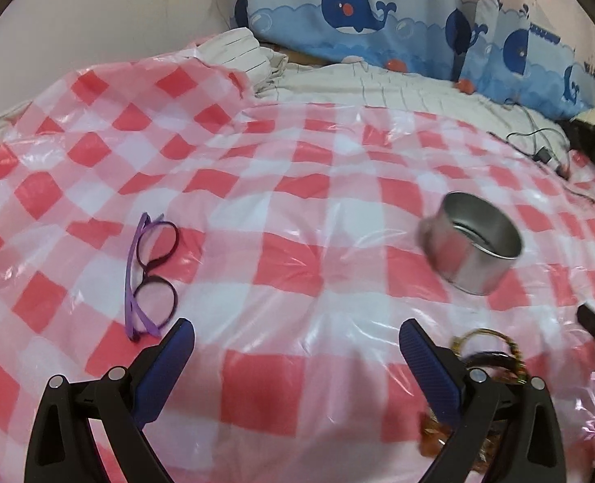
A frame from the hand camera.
> Which has more distance from the camera: the spot at pixel [165, 62] or the spot at pixel [114, 364]?
A: the spot at pixel [165, 62]
B: the spot at pixel [114, 364]
A
> Of the spot at pixel [276, 322] and the spot at pixel [406, 94], which one is farther from the camera?
A: the spot at pixel [406, 94]
B: the spot at pixel [276, 322]
A
> Estimate the camera's range to the spot at pixel [299, 238].
A: 0.16 m
B: 0.22 m
B
> Checking: how far is the spot at pixel [299, 238] from the spot at pixel [292, 369]?
A: 0.18 m
B: 0.11 m
C: 0.28 m
D: 0.45 m
B
> Is the spot at pixel [174, 55] less than 0.1 m out from the lens?
A: No
B: Yes
A
